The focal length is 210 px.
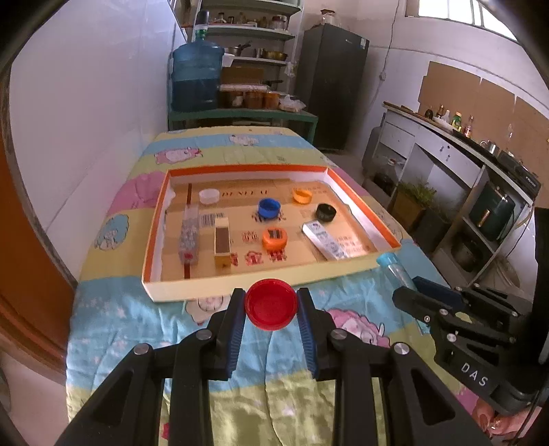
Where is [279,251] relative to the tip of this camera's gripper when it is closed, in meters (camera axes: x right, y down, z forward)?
(0.008, -0.021, 0.119)

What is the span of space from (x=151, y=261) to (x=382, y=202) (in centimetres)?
160.4

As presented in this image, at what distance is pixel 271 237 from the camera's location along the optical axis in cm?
24.6

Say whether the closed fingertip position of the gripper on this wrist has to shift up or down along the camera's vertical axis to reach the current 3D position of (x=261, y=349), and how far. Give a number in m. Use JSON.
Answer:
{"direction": "down", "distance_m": 0.059}

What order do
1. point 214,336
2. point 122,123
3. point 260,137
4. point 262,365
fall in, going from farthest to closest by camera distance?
point 260,137, point 122,123, point 262,365, point 214,336

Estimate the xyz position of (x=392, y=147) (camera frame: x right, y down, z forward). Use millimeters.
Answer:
(855, -659, 1219)

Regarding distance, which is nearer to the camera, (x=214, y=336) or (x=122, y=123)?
(x=214, y=336)

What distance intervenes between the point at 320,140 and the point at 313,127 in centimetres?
114.8

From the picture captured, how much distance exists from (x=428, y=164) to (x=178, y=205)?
1.63m

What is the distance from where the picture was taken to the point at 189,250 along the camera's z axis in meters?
0.21

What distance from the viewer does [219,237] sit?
22.7 cm

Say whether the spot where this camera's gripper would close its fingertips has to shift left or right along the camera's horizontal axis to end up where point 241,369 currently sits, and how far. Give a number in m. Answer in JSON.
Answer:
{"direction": "left", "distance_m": 0.025}

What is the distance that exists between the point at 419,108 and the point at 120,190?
214.9 centimetres

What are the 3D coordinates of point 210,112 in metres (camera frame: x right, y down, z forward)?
(-0.309, -0.634, 0.877)

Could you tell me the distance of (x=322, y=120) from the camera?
1930 mm

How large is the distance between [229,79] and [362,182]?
1384 mm

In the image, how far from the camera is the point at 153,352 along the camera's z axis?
2.61 inches

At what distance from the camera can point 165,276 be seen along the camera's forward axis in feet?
0.66

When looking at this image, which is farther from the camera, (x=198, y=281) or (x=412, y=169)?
(x=412, y=169)

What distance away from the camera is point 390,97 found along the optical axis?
1.53 meters

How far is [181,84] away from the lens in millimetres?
769

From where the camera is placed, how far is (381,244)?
27.6 cm

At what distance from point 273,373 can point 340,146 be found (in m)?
2.54

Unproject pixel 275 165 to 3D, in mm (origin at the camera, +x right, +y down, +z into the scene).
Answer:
(6, -134, 362)

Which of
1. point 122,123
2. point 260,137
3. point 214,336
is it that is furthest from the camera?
point 260,137

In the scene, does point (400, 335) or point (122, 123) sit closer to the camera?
point (400, 335)

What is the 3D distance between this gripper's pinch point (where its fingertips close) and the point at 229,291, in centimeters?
7.7
